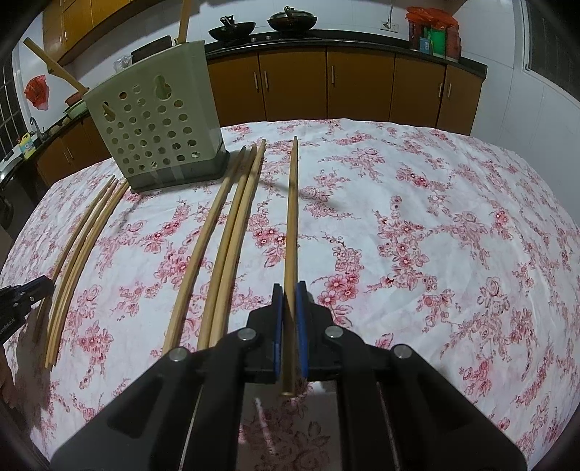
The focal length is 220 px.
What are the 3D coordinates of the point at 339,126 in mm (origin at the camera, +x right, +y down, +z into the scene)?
(74, -161, 292)

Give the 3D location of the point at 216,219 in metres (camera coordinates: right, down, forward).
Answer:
(-0.061, -0.015, 0.181)

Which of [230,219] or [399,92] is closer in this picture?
[230,219]

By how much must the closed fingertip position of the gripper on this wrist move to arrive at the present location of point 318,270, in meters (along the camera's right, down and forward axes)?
(0.018, -0.015, 0.013)

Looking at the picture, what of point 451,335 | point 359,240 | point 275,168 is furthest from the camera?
point 275,168

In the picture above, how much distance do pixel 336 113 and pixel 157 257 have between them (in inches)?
54.08

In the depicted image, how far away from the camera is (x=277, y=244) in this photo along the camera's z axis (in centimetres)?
15.9

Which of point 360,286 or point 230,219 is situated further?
point 230,219

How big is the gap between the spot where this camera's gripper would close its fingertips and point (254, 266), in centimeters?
3.4

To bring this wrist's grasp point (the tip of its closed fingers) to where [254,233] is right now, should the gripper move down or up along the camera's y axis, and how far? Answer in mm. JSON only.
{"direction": "up", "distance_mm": 39}

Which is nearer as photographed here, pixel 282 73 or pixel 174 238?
pixel 174 238

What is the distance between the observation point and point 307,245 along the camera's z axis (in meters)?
0.156

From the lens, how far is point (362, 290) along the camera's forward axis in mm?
130

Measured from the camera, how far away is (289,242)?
0.156 meters

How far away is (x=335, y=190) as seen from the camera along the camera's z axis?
195mm

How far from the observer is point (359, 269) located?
0.140m

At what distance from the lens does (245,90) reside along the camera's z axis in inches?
43.11

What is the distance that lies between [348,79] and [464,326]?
4.485 ft

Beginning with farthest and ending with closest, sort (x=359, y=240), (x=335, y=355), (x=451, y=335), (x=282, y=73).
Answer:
(x=282, y=73) > (x=359, y=240) > (x=451, y=335) > (x=335, y=355)

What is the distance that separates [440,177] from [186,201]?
0.277m

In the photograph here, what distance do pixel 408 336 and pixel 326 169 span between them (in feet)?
0.564

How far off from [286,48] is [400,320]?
1340 mm

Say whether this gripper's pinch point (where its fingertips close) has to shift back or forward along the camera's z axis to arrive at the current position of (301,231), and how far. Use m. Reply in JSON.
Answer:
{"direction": "forward", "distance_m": 0.036}

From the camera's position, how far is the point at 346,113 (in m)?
1.209

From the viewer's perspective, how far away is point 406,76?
95.8 centimetres

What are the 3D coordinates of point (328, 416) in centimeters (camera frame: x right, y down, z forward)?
(2.0, 9.1, 8.4)

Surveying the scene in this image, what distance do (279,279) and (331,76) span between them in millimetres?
1321
